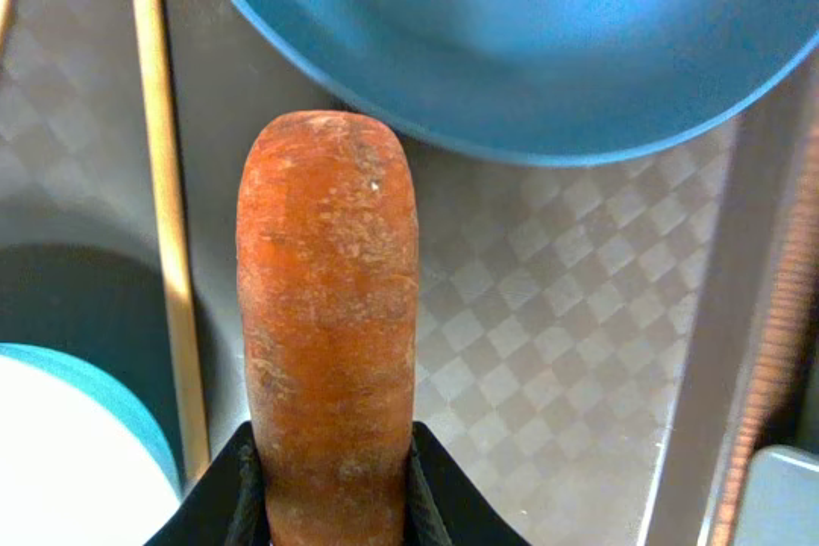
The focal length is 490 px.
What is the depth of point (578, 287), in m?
0.177
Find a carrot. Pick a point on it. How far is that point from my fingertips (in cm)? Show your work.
Where the fingertips would meet: pixel (332, 448), depth ≈ 9.5 cm
Carrot: pixel (325, 217), depth ≈ 7.2 cm
Ahead = object depth - fingertip depth = 7.2 - 9.5 = -2.3 cm
Right of the fingertips ≈ -0.1 cm
Down from the fingertips ≈ -4.2 cm
Straight-line distance = √(ahead² + right² + down²) = √((-2.3)² + (-0.1)² + (-4.2)²) = 4.8 cm
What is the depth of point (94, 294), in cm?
15.0
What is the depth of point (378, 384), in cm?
7.7
